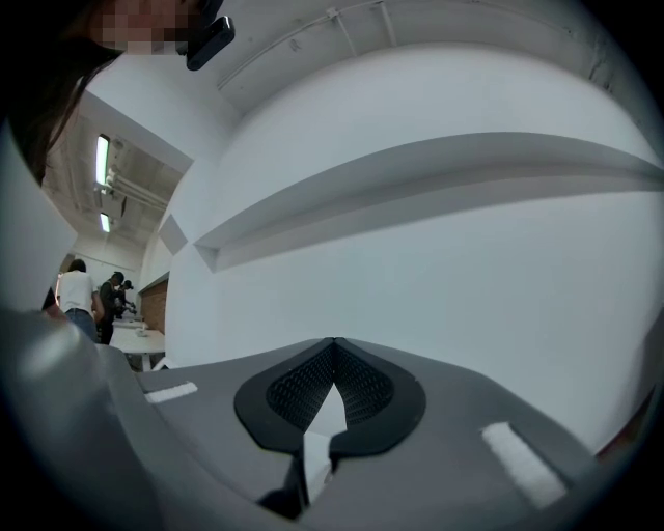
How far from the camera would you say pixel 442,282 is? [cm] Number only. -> 35.6
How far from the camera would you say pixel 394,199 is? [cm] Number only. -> 45.6
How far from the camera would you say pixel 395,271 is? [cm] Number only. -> 41.3
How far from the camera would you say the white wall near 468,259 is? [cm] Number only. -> 33.8
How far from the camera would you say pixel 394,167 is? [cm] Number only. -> 38.8
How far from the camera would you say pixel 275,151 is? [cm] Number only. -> 54.7
